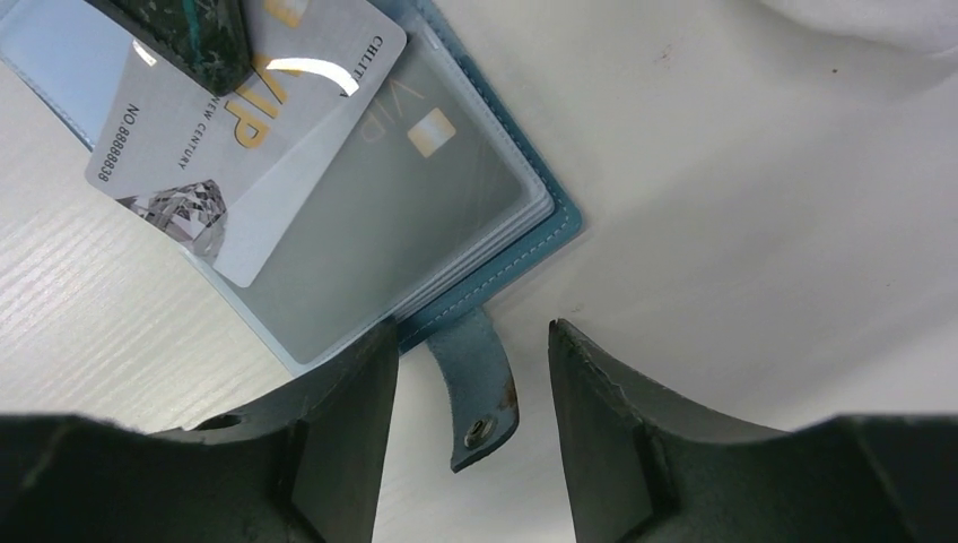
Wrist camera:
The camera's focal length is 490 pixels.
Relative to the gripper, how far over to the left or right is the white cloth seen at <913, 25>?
Right by 9.0 centimeters

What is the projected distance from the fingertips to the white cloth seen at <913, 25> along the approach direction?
2.0 centimeters

